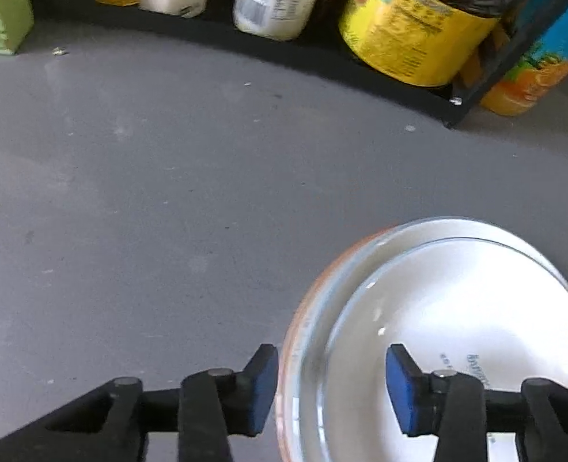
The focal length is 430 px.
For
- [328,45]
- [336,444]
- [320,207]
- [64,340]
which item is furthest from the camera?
[328,45]

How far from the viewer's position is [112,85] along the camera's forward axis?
0.263m

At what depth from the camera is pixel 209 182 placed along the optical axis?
0.829 feet

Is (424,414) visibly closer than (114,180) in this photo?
Yes

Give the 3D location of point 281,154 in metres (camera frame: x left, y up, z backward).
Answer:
(0.002, 0.049, -0.271)

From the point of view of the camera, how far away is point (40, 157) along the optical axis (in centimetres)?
23.4

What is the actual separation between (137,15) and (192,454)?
0.962ft

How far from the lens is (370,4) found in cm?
25.1

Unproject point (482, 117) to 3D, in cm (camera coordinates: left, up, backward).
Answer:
(-16.8, 10.0, -33.2)

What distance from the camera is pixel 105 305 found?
0.700 ft

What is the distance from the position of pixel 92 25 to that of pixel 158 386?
0.854 ft

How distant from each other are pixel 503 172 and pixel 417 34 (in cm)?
14.1

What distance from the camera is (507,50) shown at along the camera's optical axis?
9.27 inches

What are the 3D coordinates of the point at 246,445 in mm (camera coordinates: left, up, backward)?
(22, -110, -202)

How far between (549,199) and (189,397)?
13.60 inches

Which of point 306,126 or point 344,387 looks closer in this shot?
point 344,387

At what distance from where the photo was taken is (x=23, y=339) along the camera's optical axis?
0.195m

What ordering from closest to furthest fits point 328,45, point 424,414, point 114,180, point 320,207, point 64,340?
point 424,414, point 64,340, point 114,180, point 320,207, point 328,45

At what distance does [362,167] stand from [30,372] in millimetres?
239

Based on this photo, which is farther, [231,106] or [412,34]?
[231,106]

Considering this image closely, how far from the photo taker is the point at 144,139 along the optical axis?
253mm

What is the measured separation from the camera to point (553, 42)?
247mm

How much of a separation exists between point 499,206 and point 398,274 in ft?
0.522
